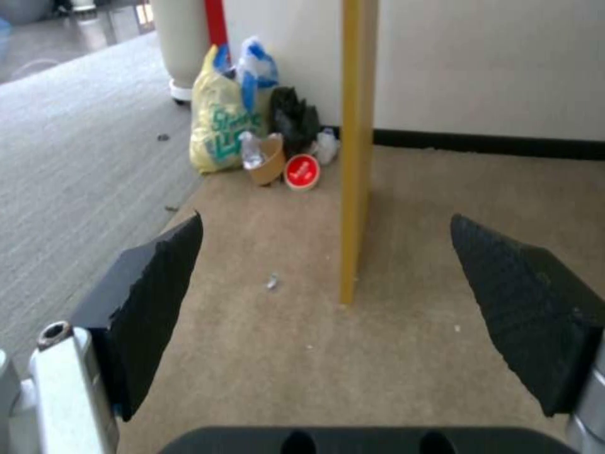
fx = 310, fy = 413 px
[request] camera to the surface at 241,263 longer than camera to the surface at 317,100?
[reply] No.
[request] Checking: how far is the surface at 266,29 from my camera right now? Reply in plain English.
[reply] The range from the camera to the surface at 266,29 is 106.4 cm.
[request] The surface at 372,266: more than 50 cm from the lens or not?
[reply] Yes.
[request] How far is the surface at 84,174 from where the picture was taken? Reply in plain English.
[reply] The distance from the camera to the surface at 84,174 comes out to 115.1 cm.
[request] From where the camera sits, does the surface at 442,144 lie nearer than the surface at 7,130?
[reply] Yes.
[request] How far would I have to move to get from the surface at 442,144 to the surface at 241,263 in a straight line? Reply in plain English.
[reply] The surface at 442,144 and the surface at 241,263 sit about 77.1 cm from each other.
